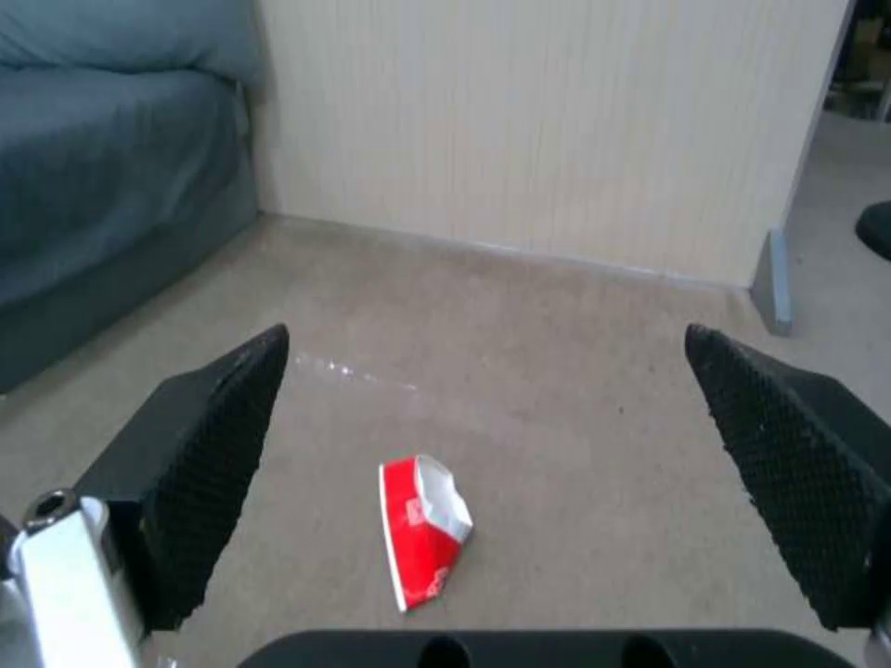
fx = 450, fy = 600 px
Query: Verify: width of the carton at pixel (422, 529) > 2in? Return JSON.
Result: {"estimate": true}
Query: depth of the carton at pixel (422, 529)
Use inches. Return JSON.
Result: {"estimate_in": 20.9}
